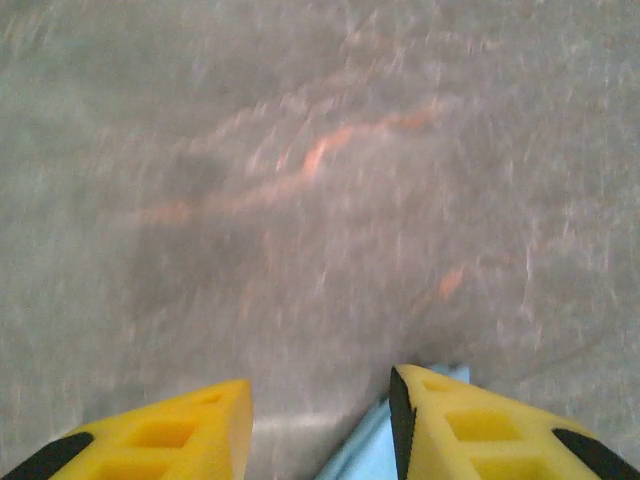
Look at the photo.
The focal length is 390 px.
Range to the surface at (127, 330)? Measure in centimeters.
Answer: About 18.9 cm from the camera.
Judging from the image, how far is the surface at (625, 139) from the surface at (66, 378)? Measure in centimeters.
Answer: About 36.3 cm apart.
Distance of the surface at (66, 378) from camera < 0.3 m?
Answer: Yes
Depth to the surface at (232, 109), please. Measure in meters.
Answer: I'd say 0.188 m.
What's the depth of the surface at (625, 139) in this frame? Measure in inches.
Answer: Around 10.4 in.
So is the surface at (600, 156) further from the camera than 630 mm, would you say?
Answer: No
